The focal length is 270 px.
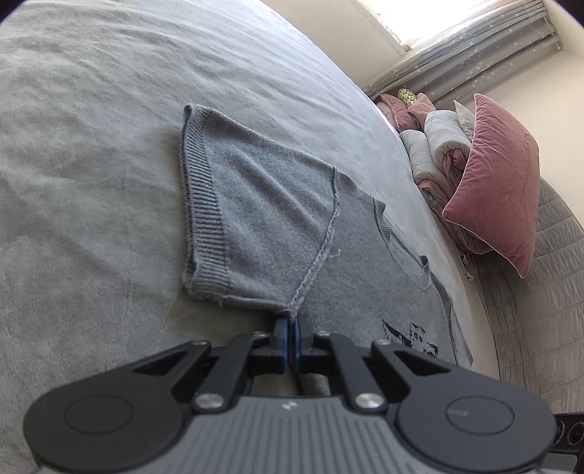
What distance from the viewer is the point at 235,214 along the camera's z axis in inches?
6.36

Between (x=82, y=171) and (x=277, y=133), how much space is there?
8.02 inches

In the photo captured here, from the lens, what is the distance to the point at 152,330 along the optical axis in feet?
0.34

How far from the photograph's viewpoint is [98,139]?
0.12 m

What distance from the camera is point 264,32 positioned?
1.569ft

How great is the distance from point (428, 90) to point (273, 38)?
1954mm

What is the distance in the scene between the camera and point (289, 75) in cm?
41.3

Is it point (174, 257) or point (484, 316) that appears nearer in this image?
point (174, 257)

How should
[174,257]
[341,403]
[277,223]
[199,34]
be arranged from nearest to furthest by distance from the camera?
[341,403] < [174,257] < [277,223] < [199,34]

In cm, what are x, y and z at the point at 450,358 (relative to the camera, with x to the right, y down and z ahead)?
(26.9, 17.1, 37.7)

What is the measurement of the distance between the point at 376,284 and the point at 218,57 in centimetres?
32.0

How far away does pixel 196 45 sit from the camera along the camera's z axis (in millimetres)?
234

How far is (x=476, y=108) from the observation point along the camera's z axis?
80.4 centimetres

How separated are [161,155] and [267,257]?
0.09m

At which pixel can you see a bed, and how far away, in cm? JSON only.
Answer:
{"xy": [91, 109], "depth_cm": 11.6}

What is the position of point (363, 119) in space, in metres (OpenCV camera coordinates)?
(0.215, -0.401, 0.704)

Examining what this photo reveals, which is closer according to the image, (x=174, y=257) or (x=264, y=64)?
(x=174, y=257)

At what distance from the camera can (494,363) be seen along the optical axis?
0.67m

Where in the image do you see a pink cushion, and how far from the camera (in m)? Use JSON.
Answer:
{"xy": [500, 182], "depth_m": 0.663}
